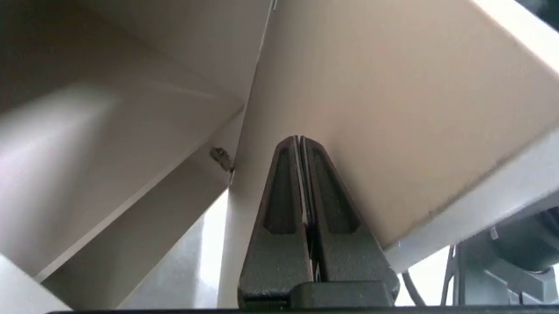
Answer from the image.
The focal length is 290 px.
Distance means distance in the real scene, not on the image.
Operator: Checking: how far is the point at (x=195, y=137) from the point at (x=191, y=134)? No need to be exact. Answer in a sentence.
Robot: distance from the point at (x=195, y=137) to the point at (x=191, y=134) is roughly 1 centimetre
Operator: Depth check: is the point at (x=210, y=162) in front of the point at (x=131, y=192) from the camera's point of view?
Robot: no
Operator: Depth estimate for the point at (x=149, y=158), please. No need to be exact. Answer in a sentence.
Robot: The camera sees the point at (x=149, y=158) at a depth of 41 centimetres.
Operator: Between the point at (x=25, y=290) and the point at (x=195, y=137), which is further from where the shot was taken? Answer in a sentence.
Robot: Of the point at (x=195, y=137) and the point at (x=25, y=290), the one with the larger depth is the point at (x=195, y=137).
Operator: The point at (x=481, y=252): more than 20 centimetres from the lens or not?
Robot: yes
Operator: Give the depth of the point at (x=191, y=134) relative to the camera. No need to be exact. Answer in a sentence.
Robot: Measured from the camera, the point at (x=191, y=134) is 46 centimetres away.
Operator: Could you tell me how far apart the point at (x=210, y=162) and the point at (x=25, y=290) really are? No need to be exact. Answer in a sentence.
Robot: The distance separating the point at (x=210, y=162) and the point at (x=25, y=290) is roughly 46 centimetres.
